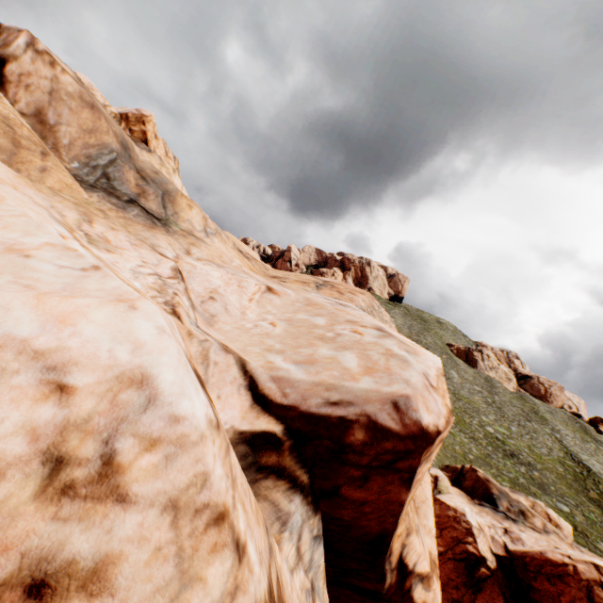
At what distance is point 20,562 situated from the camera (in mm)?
2105

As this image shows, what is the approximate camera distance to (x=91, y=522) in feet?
7.88

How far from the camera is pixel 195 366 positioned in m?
4.59

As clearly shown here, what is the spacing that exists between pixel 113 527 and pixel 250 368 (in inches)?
150

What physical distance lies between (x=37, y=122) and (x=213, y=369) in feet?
33.6

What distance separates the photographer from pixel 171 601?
2547 millimetres

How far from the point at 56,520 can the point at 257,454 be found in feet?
11.4

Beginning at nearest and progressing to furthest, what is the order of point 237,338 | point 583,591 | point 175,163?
1. point 237,338
2. point 583,591
3. point 175,163

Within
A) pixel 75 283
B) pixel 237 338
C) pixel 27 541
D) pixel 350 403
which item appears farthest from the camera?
pixel 237 338

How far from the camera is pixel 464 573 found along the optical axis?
675 inches

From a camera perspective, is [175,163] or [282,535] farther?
[175,163]

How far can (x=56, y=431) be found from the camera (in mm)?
2451

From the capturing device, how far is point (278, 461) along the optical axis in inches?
214

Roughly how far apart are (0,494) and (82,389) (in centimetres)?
81

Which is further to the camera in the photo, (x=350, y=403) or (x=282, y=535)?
(x=350, y=403)

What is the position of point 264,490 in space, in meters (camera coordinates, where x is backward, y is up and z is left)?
(-5.22, -3.27, 0.64)

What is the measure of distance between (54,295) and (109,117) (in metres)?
12.1

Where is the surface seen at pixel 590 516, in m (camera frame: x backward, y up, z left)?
(-31.55, -22.53, -30.22)

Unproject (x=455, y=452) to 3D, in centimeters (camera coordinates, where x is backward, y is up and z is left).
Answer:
(-3603, -1807, -1841)

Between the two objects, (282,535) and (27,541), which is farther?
(282,535)

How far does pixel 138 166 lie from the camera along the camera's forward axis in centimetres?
1266

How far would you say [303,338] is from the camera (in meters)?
8.22

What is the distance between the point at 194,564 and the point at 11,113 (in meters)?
11.6
